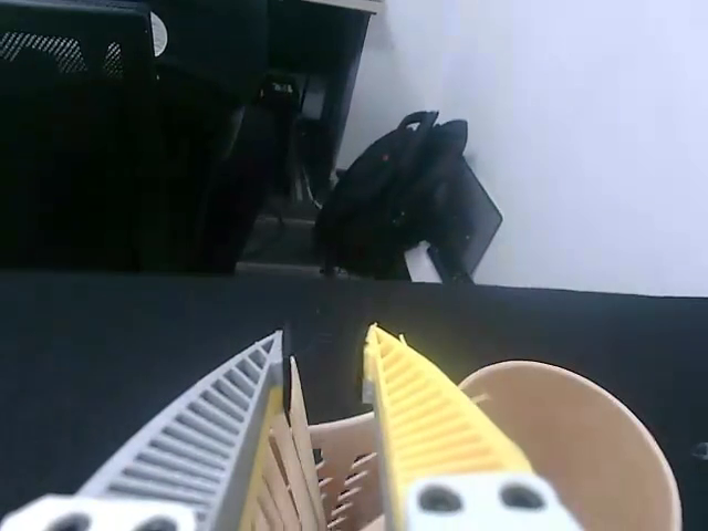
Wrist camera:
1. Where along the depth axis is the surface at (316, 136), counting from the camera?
Its depth is about 60.3 inches.
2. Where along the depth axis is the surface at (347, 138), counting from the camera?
Its depth is about 63.7 inches.
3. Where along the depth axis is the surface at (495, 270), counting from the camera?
Its depth is about 45.0 inches.
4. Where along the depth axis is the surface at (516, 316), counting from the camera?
Its depth is about 18.8 inches.
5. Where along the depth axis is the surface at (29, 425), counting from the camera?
Its depth is about 12.6 inches.
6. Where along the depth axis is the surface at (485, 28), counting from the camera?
Its depth is about 46.4 inches.
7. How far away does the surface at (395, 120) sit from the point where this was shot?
60.8 inches or so.
